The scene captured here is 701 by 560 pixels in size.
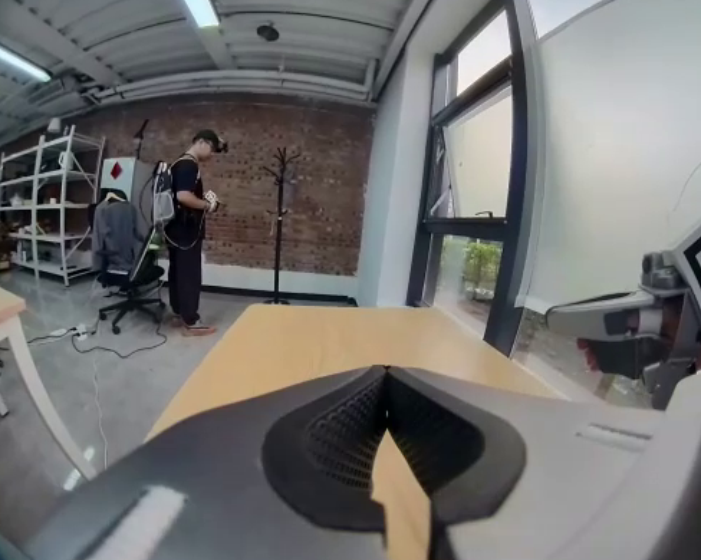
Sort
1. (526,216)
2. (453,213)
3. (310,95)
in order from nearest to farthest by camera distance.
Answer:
(526,216), (453,213), (310,95)

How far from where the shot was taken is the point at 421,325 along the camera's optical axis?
0.580m

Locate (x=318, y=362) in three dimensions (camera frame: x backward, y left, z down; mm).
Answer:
(-407, 63, 157)

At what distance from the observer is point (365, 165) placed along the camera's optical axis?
8.194 ft

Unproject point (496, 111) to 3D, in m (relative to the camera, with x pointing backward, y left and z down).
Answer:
(-0.850, -0.811, -0.968)

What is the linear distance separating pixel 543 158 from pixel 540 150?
0.038 meters

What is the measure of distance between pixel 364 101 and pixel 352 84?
0.342m

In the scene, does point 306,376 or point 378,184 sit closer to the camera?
point 306,376

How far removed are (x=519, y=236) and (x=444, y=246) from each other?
919 mm

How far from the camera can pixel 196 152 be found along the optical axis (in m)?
1.403

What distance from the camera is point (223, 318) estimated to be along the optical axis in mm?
2096

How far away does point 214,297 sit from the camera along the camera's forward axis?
252.6 cm

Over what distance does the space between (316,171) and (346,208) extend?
0.591 meters

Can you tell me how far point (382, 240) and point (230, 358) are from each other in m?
1.414

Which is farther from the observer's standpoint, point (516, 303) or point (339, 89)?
point (339, 89)

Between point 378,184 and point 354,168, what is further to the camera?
point 354,168

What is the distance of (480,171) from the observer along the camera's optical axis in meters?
1.081

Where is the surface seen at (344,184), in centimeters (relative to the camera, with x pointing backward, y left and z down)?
(-253.4, 10.1, -117.7)

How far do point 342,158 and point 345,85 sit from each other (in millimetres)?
856

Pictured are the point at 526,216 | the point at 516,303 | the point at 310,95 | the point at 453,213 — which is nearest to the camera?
the point at 526,216

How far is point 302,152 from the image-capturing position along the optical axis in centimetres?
237.4

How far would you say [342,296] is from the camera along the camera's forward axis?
114.58 inches

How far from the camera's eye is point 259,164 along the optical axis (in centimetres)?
235.3
